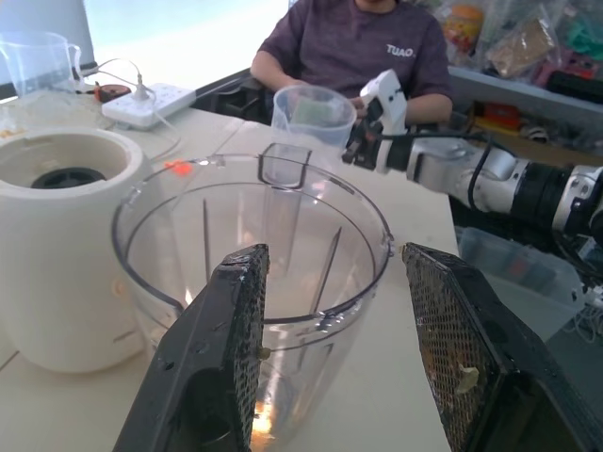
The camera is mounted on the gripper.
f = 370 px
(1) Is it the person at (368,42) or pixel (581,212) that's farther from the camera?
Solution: person at (368,42)
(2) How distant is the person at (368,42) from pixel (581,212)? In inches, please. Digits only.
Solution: 32.8
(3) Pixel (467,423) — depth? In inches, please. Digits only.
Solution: 2.6
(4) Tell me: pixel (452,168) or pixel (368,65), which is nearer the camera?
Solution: pixel (452,168)
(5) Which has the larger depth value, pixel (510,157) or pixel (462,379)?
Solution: pixel (510,157)
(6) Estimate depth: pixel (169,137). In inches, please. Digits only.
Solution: 25.5
